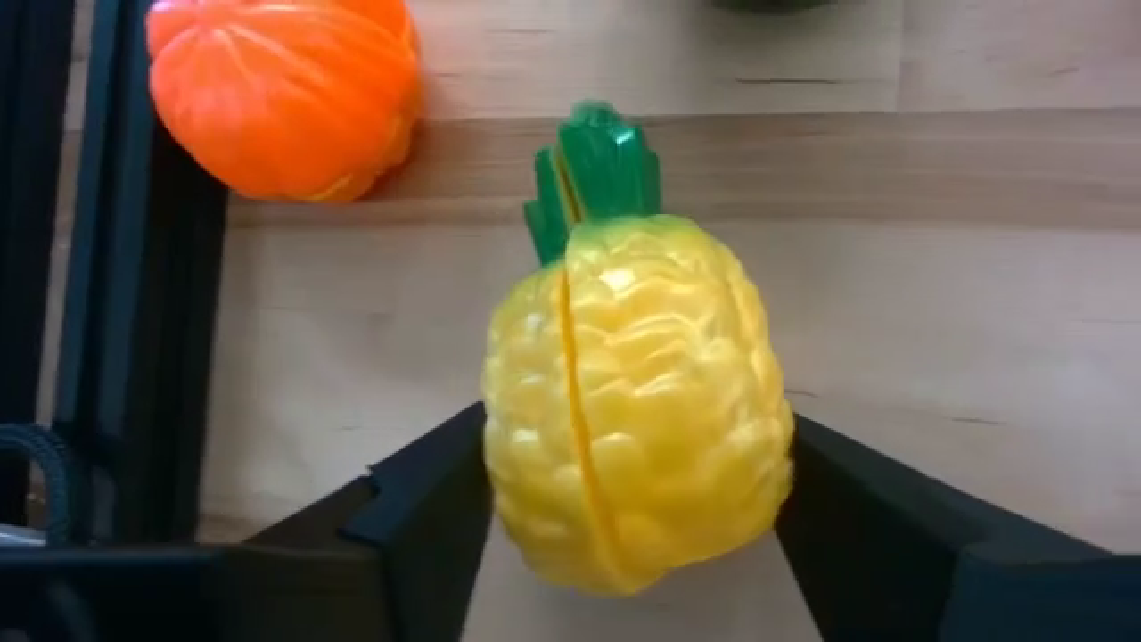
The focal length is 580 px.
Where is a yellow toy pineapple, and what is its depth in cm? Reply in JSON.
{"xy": [637, 425], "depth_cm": 7.8}
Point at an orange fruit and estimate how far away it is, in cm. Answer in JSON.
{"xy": [286, 90], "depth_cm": 10.0}
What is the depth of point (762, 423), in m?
0.082
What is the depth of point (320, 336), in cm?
13.8
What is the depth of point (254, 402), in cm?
14.1
